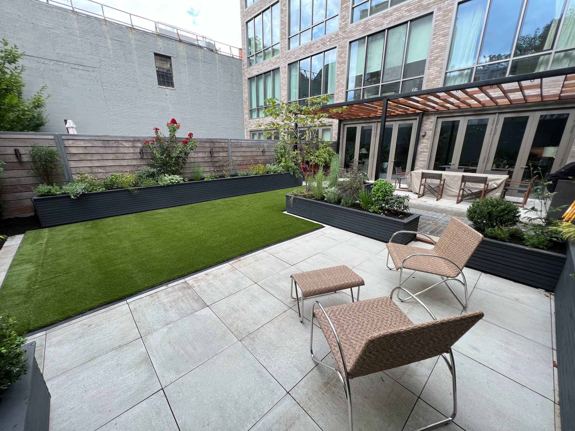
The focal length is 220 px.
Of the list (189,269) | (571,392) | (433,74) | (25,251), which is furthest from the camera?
(433,74)

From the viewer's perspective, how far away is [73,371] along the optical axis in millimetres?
1699

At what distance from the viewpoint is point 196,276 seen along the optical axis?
2.97 m

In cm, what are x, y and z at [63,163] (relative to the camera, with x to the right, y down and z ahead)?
(-520, -121, 520)

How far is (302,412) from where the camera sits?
1.45 m

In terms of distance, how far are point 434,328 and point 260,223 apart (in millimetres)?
4050

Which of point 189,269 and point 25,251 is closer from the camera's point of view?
point 189,269

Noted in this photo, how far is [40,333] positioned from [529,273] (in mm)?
5230

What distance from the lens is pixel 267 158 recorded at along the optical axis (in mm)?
9188

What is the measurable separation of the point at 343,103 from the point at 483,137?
4.44 m

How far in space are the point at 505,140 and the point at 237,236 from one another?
314 inches

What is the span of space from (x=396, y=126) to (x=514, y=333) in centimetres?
800

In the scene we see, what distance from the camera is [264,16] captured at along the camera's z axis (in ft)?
39.7

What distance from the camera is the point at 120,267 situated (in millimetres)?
3166

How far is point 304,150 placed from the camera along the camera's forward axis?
7004 mm

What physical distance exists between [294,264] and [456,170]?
7.01 m

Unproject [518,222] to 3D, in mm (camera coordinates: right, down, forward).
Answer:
(3221, 102, 3121)

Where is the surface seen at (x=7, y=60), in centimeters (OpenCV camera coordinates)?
(-830, -459, 664)

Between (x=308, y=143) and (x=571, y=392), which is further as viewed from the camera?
(x=308, y=143)

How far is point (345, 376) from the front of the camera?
4.16ft

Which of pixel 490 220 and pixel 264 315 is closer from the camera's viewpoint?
pixel 264 315

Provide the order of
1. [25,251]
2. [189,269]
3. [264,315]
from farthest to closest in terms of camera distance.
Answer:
[25,251] → [189,269] → [264,315]

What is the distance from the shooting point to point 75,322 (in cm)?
219
